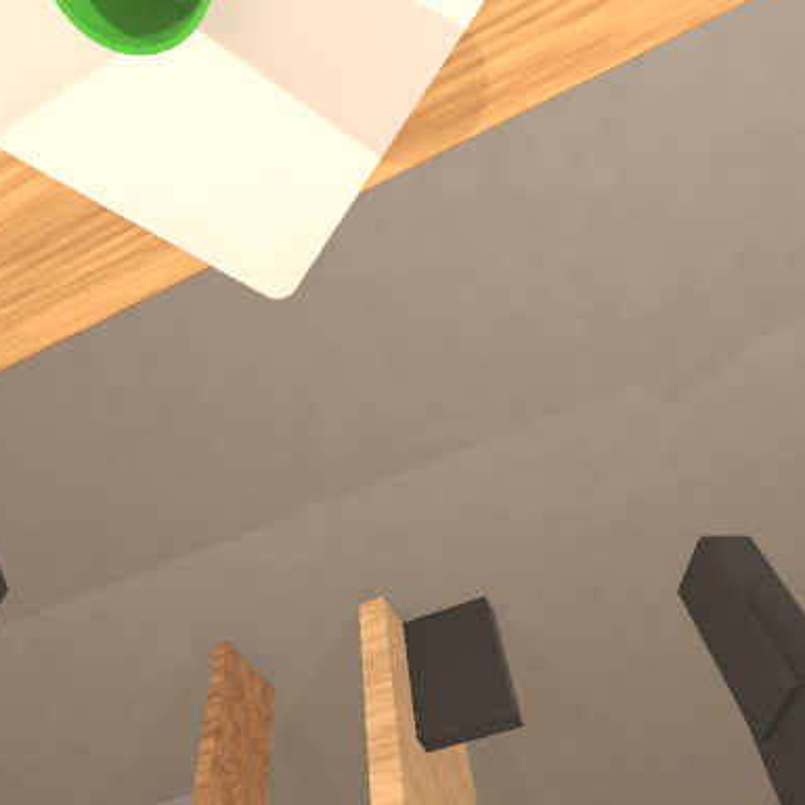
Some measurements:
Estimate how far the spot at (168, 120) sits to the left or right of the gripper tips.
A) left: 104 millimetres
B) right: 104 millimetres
A
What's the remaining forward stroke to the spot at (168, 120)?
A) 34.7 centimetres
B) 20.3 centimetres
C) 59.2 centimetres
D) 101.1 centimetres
A
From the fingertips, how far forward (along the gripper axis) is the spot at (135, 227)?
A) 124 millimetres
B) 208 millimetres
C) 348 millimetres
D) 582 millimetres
C
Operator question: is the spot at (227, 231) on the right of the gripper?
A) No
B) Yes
A
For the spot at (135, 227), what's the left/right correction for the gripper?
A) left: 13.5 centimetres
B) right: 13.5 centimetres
A
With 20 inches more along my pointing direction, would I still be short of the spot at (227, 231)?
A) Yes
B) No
B
